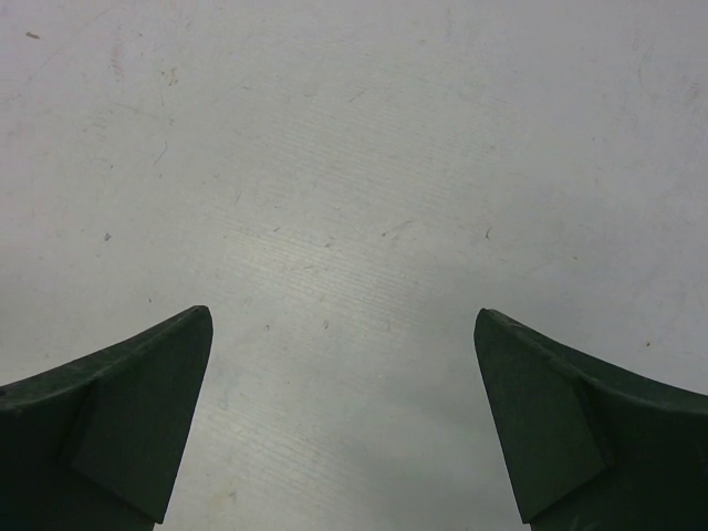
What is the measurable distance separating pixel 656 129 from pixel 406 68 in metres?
0.17

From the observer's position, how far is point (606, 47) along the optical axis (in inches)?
11.44

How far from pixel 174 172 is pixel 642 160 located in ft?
1.02

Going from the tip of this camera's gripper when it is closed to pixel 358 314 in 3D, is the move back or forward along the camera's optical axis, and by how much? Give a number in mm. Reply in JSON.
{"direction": "forward", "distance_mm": 122}

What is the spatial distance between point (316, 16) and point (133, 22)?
143 mm

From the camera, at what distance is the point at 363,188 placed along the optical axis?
0.942 ft

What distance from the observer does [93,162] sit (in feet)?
1.02

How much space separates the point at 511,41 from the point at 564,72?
0.04 metres

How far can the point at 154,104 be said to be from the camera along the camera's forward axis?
0.32 m

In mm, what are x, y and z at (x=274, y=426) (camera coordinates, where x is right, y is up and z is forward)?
(-47, -99, 263)

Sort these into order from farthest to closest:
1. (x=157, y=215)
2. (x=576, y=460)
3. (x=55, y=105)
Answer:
(x=55, y=105) → (x=157, y=215) → (x=576, y=460)

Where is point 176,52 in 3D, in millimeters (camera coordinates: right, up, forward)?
(-131, 158, 322)

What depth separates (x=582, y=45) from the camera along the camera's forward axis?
29.2 centimetres

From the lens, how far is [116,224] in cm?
30.0

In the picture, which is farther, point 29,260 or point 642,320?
point 29,260

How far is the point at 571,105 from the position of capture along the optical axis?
0.28 m

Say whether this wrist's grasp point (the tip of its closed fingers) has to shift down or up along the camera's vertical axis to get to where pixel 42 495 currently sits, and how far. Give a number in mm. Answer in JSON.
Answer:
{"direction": "down", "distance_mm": 18}

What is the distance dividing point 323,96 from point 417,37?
79 mm

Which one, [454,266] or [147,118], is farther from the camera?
[147,118]

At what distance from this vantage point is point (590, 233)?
268 mm

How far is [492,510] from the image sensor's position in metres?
0.24

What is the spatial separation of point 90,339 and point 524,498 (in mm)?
279

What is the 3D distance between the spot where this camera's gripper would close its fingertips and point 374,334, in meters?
0.12

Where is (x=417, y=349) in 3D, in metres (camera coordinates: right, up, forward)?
(0.040, -0.051, 0.264)

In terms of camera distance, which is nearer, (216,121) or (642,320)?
(642,320)

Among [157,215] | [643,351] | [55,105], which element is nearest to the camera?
[643,351]

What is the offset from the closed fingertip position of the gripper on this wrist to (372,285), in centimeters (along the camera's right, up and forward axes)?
(1.6, 0.5, 12.5)
